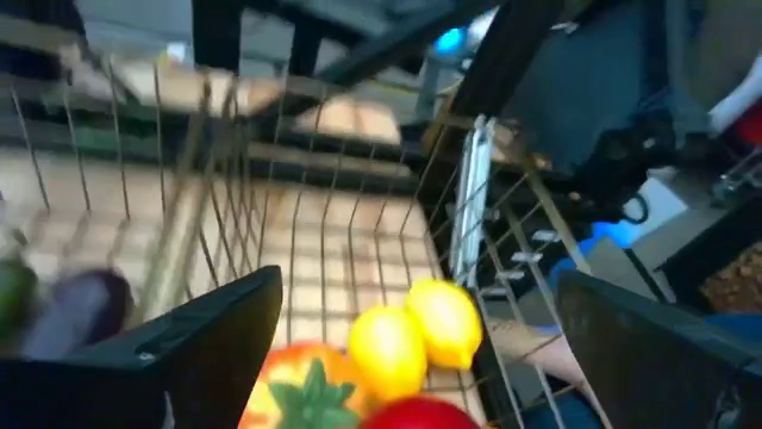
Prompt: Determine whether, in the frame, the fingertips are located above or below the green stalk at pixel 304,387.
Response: above

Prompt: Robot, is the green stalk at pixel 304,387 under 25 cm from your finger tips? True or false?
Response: true

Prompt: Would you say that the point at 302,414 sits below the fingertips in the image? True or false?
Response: true

